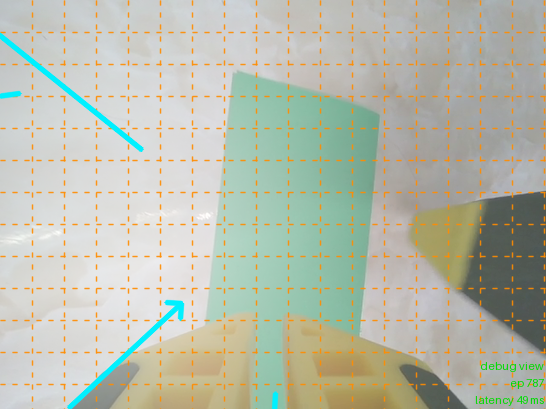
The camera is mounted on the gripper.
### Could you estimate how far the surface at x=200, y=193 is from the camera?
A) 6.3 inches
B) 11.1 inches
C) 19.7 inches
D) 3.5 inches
A

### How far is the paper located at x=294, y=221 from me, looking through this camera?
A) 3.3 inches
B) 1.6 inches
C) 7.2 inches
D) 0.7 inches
C

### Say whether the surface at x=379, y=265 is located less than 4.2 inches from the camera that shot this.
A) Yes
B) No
B

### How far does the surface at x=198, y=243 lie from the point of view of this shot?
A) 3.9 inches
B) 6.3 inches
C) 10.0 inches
B

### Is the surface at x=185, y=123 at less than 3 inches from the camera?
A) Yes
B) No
B

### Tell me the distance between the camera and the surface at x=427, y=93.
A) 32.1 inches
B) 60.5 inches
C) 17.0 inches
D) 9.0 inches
D

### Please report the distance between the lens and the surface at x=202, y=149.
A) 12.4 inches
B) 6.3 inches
B

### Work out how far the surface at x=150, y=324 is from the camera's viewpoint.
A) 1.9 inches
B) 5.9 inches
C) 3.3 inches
B

